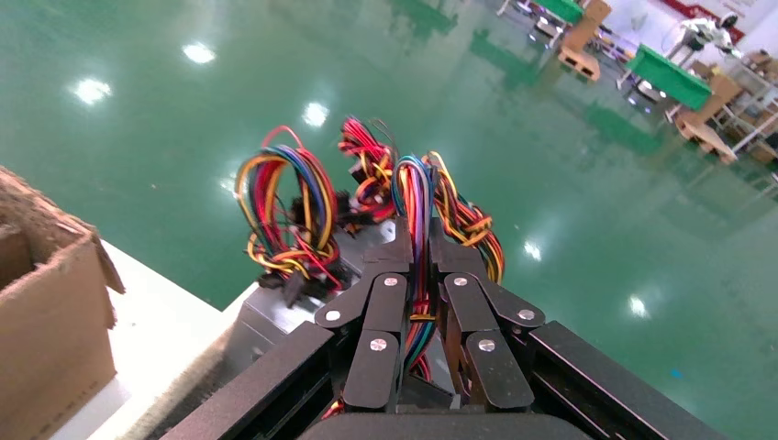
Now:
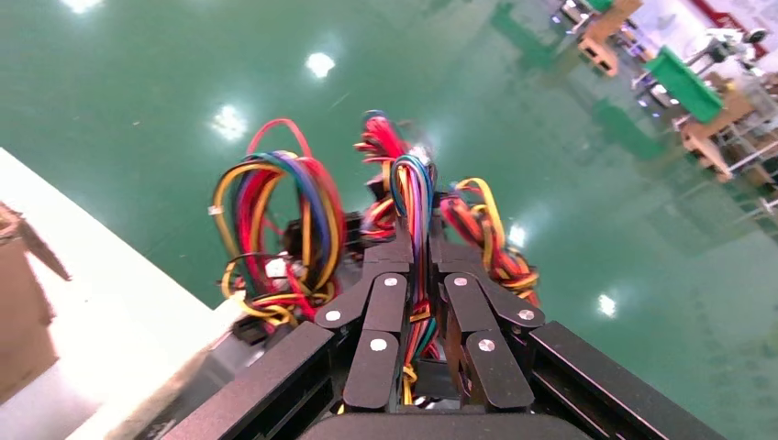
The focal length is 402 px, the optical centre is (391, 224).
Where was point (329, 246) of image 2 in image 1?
[325, 214]
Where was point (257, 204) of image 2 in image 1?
[268, 189]
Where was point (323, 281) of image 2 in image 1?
[323, 242]
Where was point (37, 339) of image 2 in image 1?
[103, 344]
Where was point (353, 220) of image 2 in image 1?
[342, 196]
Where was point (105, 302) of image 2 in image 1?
[150, 324]
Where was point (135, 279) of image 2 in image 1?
[173, 302]
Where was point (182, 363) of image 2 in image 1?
[223, 328]
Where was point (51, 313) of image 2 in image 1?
[114, 317]
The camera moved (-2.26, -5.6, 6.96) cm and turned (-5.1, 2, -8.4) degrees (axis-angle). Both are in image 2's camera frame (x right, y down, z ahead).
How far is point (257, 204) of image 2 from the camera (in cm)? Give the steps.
In image 1: (268, 189)
Lens distortion: small
Corrected for the turn = (268, 189) rotated by (5.1, -2, 8.4) degrees = (260, 133)
Parallax in y = 133 - 204 = -71 px
Pixels from centre = 133 - 224 = -91 px
Depth = (focal length * move down - pixels from centre * move ahead) / parallax = (402 * (-5.6) - (-91) * 6.96) / (-71) = (-2251.2 - (-633.36)) / (-71) = -1617.84 / (-71) = 22.8 cm
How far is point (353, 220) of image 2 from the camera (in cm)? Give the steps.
In image 1: (342, 196)
Lens distortion: small
Corrected for the turn = (342, 196) rotated by (5.1, -2, 8.4) degrees = (334, 152)
Parallax in y = 152 - 220 = -68 px
Pixels from centre = 152 - 224 = -72 px
Depth = (focal length * move down - pixels from centre * move ahead) / parallax = (402 * (-5.6) - (-72) * 6.96) / (-68) = (-2251.2 - (-501.12)) / (-68) = -1750.08 / (-68) = 25.7 cm
